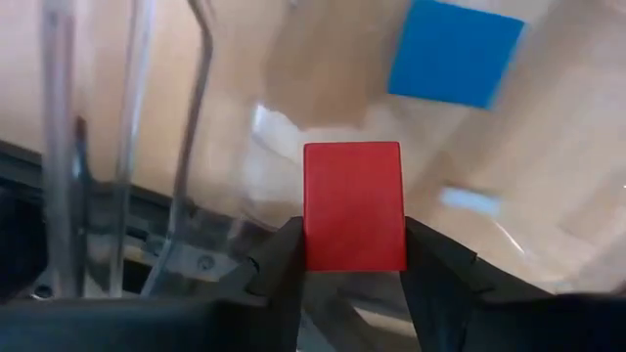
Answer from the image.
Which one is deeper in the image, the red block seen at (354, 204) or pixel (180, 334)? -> red block seen at (354, 204)
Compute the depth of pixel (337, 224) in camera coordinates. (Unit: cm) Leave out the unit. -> 8.9
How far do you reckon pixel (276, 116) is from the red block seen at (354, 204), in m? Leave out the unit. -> 0.066
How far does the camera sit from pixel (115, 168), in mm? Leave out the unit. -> 149
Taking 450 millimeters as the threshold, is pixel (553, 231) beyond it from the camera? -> No.
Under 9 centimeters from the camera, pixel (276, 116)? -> No.
